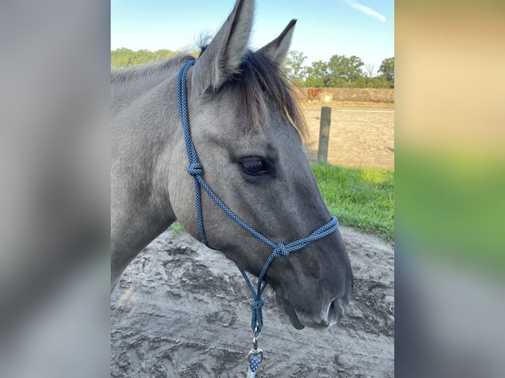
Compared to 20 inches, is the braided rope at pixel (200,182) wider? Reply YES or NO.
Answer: NO
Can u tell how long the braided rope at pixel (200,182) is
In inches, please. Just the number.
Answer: 20.5
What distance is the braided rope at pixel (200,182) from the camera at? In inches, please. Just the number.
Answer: 33.4
